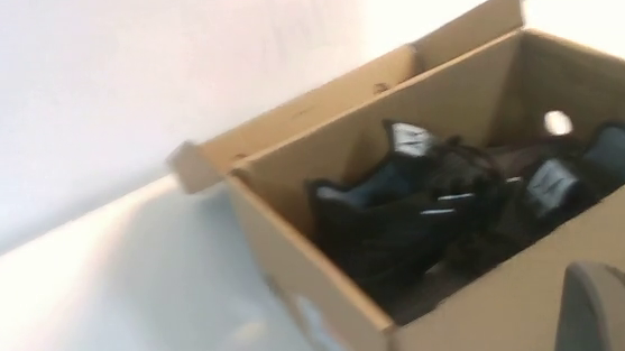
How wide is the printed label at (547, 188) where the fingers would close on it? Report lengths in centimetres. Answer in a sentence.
I'd say 3.3 centimetres.
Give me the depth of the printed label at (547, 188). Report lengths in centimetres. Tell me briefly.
Around 46.1 centimetres.
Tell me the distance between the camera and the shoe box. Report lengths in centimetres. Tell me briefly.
Roughly 62.8 centimetres.
